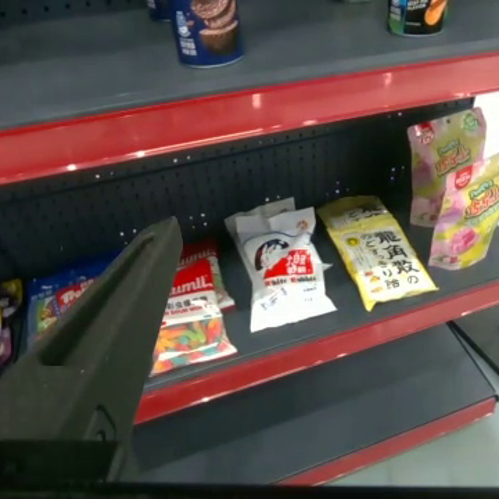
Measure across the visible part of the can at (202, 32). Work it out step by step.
True size ≈ 5.9 cm
Edge pixels: (177, 34), (240, 30)
Apparent size = √((240 - 177)² + (34 - 30)²) = 63 px
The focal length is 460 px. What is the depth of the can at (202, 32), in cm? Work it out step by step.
Distance from the camera = focal length · true size / apparent size = 460 · 5.9 / 63 = 43.1 cm
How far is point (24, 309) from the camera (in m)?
0.755
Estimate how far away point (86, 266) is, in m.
0.793
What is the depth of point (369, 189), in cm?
97.4
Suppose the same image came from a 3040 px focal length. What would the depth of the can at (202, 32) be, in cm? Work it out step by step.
Distance from the camera = focal length · true size / apparent size = 3040 · 5.9 / 63 = 284.7 cm
